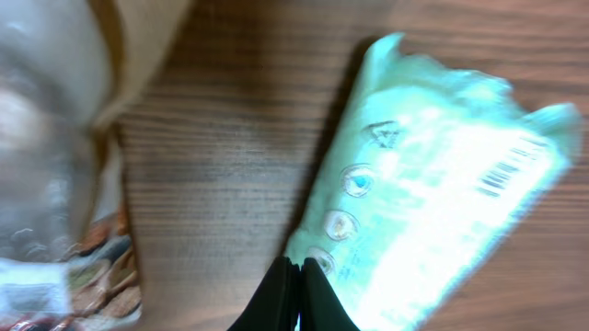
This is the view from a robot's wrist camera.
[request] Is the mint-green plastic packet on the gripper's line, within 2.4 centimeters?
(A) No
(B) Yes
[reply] A
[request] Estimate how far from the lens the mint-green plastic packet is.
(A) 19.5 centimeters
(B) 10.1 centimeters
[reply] B
